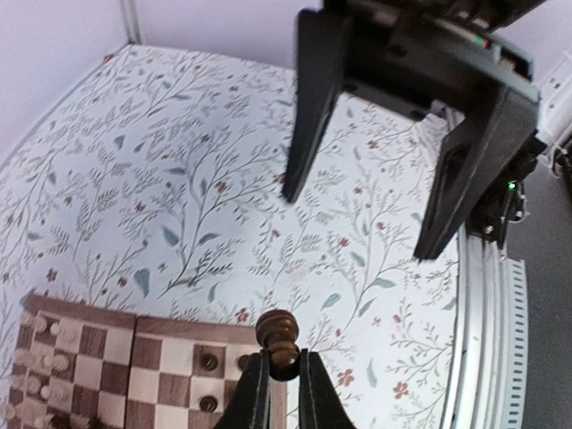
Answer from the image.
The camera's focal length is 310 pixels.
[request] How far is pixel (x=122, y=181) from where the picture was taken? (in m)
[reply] 0.367
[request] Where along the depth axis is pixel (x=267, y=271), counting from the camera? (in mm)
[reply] 324
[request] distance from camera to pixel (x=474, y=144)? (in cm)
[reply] 10.6
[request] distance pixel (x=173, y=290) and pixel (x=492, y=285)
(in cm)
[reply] 39.7
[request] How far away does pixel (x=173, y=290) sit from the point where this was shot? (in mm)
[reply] 301
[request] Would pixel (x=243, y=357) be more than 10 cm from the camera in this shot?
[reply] yes
